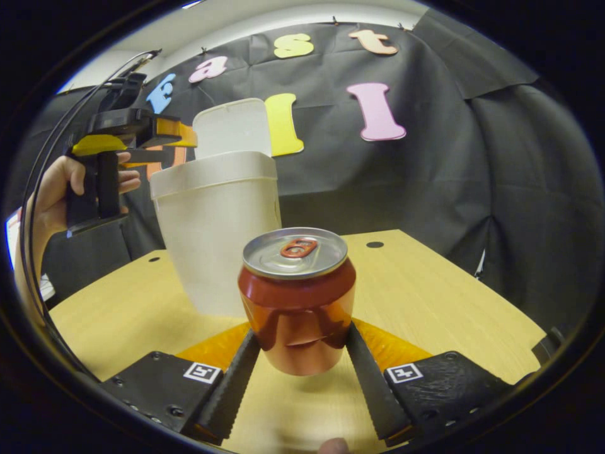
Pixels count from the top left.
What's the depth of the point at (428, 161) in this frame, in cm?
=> approx. 59.0 centimeters
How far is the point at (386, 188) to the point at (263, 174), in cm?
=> approx. 51.7 centimeters
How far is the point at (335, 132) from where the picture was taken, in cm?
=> approx. 63.5 centimeters
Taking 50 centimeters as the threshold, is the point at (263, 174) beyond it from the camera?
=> no
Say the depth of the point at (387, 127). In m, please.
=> approx. 0.576 meters
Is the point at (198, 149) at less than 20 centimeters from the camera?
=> no
